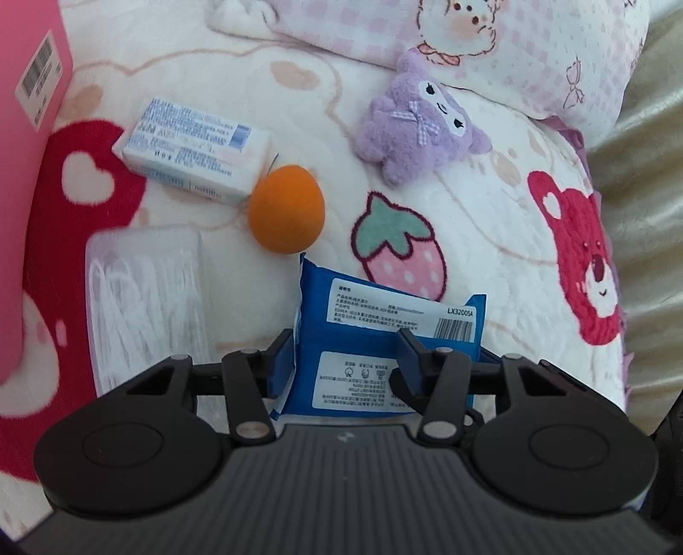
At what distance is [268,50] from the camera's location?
19.3 centimetres

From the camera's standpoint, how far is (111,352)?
0.11 m

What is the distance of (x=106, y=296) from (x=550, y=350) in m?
0.32

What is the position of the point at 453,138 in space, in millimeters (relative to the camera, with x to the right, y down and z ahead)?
(77, -89, 204)

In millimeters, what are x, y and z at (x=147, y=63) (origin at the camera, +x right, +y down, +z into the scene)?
(-135, -137, 155)

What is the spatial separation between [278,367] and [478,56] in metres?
0.32

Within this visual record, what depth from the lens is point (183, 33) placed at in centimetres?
16.9

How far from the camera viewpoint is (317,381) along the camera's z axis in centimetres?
14.1

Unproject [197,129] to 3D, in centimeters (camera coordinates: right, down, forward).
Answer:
(-7.9, -7.2, 14.9)

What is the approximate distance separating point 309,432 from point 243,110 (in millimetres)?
186

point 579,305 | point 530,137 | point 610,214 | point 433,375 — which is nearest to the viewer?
point 433,375

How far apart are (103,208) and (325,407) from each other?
0.16m

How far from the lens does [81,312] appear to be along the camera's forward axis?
4.72 inches

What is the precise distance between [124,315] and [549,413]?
0.15m

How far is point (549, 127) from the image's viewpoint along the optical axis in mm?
334

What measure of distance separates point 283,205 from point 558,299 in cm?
26.8

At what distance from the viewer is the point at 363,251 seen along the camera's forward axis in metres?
0.19

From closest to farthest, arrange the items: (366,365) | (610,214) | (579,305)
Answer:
(366,365) → (579,305) → (610,214)

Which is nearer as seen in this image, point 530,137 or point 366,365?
point 366,365

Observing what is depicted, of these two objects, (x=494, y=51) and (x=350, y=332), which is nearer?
(x=350, y=332)

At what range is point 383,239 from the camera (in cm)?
19.7

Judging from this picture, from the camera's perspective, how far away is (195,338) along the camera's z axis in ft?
0.41

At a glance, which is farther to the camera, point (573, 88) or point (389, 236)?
point (573, 88)
